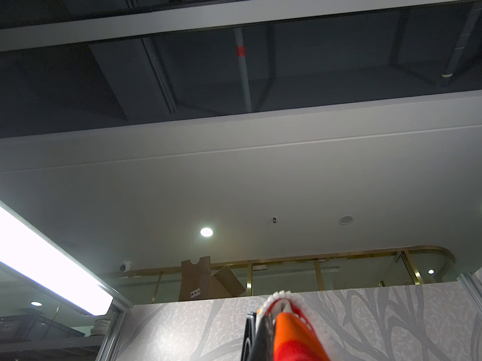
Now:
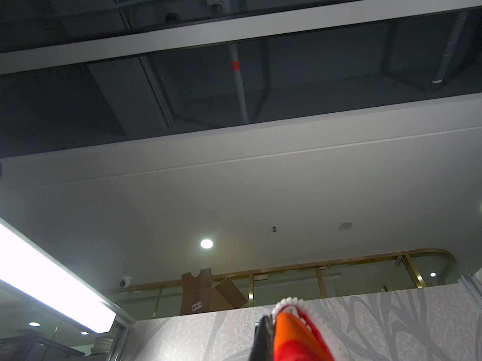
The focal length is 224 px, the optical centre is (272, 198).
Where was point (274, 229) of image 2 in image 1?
[274, 220]
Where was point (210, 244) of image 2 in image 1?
[210, 233]
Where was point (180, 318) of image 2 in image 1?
[177, 304]
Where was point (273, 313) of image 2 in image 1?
[265, 305]
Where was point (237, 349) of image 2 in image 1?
[233, 337]
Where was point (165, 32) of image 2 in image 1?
[168, 12]
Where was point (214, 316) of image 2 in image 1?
[211, 303]
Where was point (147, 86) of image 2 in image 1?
[150, 70]
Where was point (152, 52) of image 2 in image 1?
[155, 34]
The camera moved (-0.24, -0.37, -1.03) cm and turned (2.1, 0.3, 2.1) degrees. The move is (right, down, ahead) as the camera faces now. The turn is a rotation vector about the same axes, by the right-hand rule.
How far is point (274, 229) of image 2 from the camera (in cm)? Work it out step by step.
In image 1: (274, 220)
Lens distortion: small
Corrected for the turn = (274, 220) rotated by (-2.1, -0.3, -2.1) degrees = (274, 228)
Disparity in y = 228 - 229 = -1 px, too small to triangulate
Depth by eye ≈ 217.0 cm
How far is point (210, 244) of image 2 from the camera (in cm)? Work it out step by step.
In image 1: (210, 233)
Lens distortion: small
Corrected for the turn = (210, 233) rotated by (-2.1, -0.3, -2.1) degrees = (210, 244)
Disparity in x = 210 - 210 = 0 px, too small to triangulate
Depth by eye ≈ 224.7 cm
